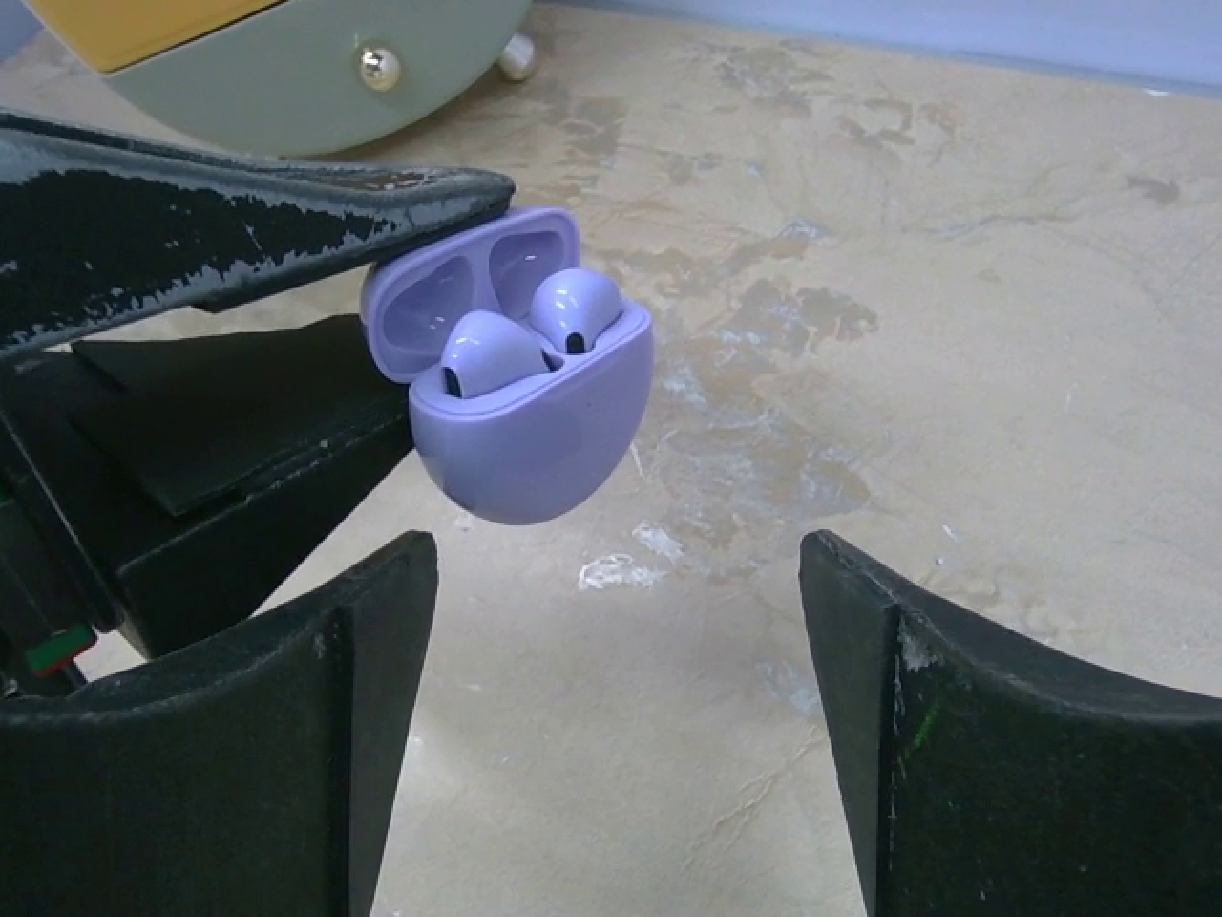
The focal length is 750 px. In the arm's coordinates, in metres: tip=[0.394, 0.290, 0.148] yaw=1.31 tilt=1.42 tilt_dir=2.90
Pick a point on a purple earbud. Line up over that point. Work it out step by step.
Purple earbud: pixel (579, 304)
Spot straight below the gripper: (617, 548)
Error right in the picture ~ 0.000 m
Error up in the picture ~ 0.025 m
Picture right, in the arm's axes = (cos(yaw), sin(yaw)) = (cos(1.31), sin(1.31)) = (0.258, 0.966)
Picture up, in the arm's axes = (-sin(yaw), cos(yaw)) = (-0.966, 0.258)
Move = error right * picture right + error up * picture up = 0.000 * (0.258, 0.966) + 0.025 * (-0.966, 0.258) = (-0.024, 0.006) m
New position = tip + move = (0.394, 0.290) + (-0.024, 0.006) = (0.370, 0.296) m
Distance to move = sqrt((-0.024)**2 + 0.006**2) = 0.025 m
Lined up before moving (within 0.02 m)? 0.025 >= 0.02, so no
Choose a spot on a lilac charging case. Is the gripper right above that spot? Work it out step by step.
Lilac charging case: pixel (520, 453)
Spot straight below the gripper: (617, 548)
Error right in the picture ~ -0.009 m
Error up in the picture ~ -0.001 m
Picture right, in the arm's axes = (cos(yaw), sin(yaw)) = (cos(1.31), sin(1.31)) = (0.258, 0.966)
Picture up, in the arm's axes = (-sin(yaw), cos(yaw)) = (-0.966, 0.258)
Move = error right * picture right + error up * picture up = -0.009 * (0.258, 0.966) + (-0.001) * (-0.966, 0.258) = (-0.001, -0.009) m
New position = tip + move = (0.394, 0.290) + (-0.001, -0.009) = (0.393, 0.281) m
Distance to move = sqrt((-0.001)**2 + (-0.009)**2) = 0.009 m
Lined up (within 0.02 m)? 0.009 < 0.02, so yes
